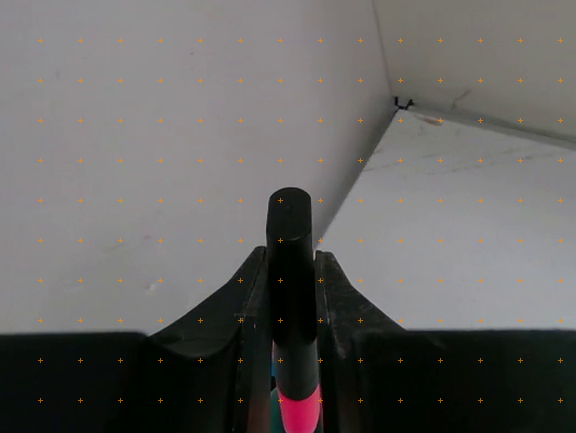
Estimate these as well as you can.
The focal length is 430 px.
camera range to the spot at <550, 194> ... 52 cm
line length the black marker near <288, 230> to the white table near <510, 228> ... 48 cm
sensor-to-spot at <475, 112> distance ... 62 cm
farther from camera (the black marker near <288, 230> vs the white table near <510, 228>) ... The white table
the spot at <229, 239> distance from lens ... 47 cm
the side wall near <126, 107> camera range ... 33 cm
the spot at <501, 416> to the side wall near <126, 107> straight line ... 34 cm
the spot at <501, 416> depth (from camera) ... 3 cm
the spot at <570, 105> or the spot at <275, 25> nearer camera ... The spot at <275, 25>
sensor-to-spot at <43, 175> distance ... 29 cm
